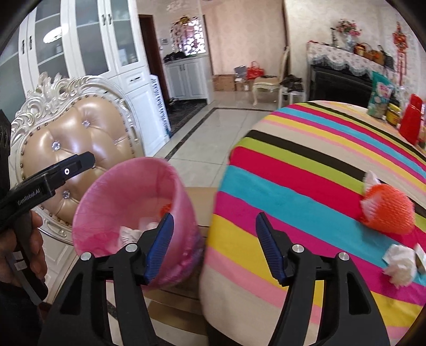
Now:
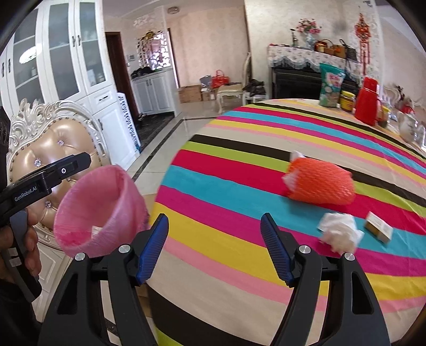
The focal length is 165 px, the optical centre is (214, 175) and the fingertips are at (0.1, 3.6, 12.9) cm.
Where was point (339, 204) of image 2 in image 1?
[401, 235]
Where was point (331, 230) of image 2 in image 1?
[398, 264]
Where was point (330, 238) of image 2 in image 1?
[394, 271]
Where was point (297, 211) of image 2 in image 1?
[368, 239]
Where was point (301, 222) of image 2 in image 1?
[371, 251]
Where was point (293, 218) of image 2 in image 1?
[364, 247]
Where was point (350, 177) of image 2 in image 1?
[413, 208]
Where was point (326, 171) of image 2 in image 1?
[401, 203]
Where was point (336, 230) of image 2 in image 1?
[403, 264]
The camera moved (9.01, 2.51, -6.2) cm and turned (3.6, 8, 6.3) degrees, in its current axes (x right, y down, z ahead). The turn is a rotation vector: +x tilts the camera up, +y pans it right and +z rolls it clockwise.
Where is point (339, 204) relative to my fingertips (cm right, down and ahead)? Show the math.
Match in image 1: (401, 235)
Lens distortion: too large to triangulate
Depth by eye ≈ 22.0 cm
Right of the camera ≈ 21.5 cm
Down from the camera ≈ 4.9 cm
From the fingertips = (right, down, depth) − fingertips = (21.5, 4.9, 22.0) − (0.1, 3.6, 12.9) = (21.4, 1.3, 9.1) cm
Between the fingers? no
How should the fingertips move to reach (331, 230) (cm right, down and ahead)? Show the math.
Match in image 1: (398, 264)
Lens distortion: too large to triangulate
Depth by eye ≈ 16.7 cm
Right of the camera ≈ 15.4 cm
Down from the camera ≈ 7.2 cm
From the fingertips = (right, down, depth) − fingertips = (15.4, 7.2, 16.7) − (0.1, 3.6, 12.9) = (15.3, 3.6, 3.8) cm
Between the fingers? no
